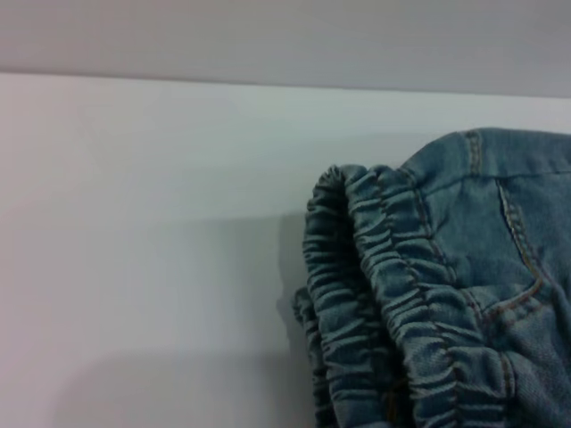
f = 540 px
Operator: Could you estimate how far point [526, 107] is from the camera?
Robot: ~39.5cm
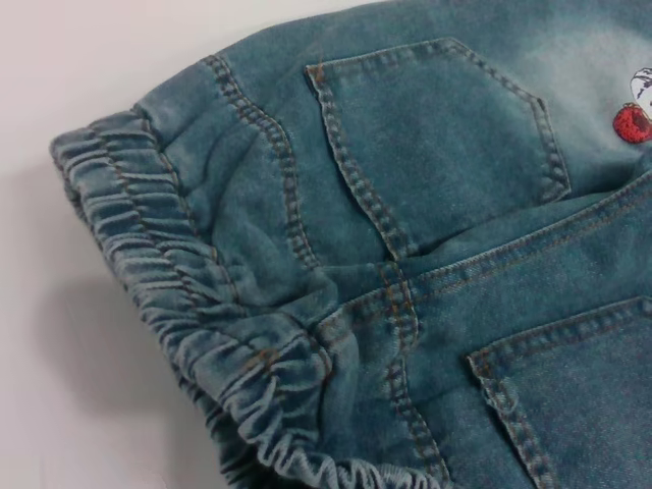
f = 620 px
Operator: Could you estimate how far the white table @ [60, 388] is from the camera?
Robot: ~23.2cm
